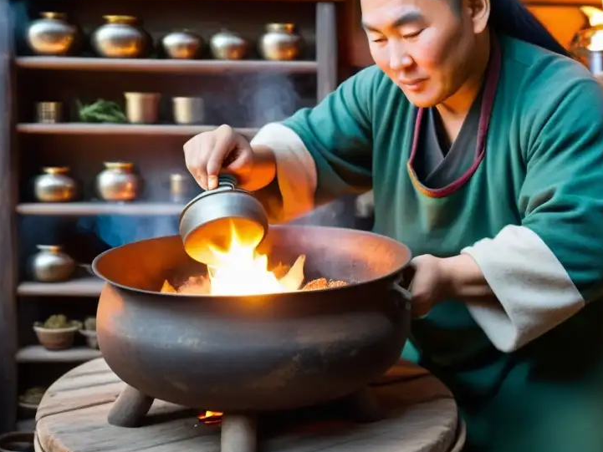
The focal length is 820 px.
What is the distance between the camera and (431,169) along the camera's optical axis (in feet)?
5.92

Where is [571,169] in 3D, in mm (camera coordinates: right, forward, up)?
(500, 1503, 105)

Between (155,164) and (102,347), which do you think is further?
(155,164)

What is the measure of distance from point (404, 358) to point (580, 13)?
257 centimetres

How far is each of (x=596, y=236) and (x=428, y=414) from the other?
0.44 meters

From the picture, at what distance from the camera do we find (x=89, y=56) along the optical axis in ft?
12.7

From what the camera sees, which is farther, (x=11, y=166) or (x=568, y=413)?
(x=11, y=166)

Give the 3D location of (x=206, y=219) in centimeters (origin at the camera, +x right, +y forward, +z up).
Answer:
(-17, 150, 1)

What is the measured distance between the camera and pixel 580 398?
5.53ft

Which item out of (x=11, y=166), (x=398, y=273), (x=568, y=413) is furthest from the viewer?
(x=11, y=166)

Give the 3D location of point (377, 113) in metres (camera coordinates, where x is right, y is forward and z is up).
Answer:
(0.18, 1.91, 0.26)

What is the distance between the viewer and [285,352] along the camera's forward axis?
1.25 meters

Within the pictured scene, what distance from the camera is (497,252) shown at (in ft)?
4.79

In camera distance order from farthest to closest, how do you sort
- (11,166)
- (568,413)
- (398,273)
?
(11,166) > (568,413) > (398,273)

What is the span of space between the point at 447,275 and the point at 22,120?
3030mm

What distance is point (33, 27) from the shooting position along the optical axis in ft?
11.9

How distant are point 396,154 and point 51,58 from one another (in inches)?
89.5

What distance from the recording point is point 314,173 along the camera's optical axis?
1.97 meters

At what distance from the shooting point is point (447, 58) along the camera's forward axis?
157cm

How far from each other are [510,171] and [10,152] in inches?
103

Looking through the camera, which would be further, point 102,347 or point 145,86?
point 145,86

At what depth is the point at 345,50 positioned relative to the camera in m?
3.90

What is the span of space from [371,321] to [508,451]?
609 mm
